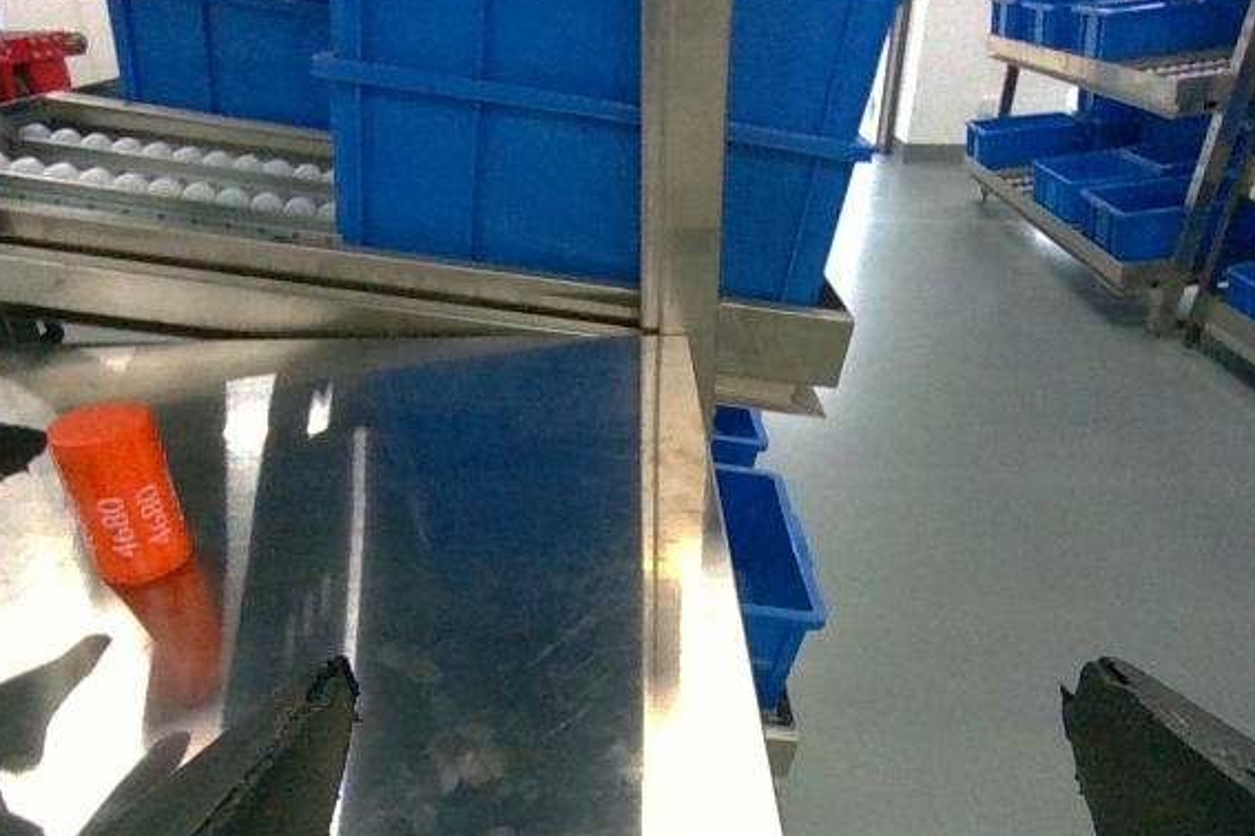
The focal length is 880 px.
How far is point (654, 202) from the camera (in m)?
0.694
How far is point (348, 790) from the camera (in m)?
0.339
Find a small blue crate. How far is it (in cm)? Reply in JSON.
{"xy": [755, 496], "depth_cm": 131.8}
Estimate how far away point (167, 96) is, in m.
1.163
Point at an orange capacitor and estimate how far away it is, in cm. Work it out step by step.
Position in the image: (107, 447)
Opposite edges: (93, 407), (150, 579)
Size in the image = sqrt((150 - 93)^2 + (579 - 407)^2) = 181 px
Actual size: about 9.1 cm
Distance = focal length * actual size / size in the image = 880 * 9.1 / 181 = 44.2 cm
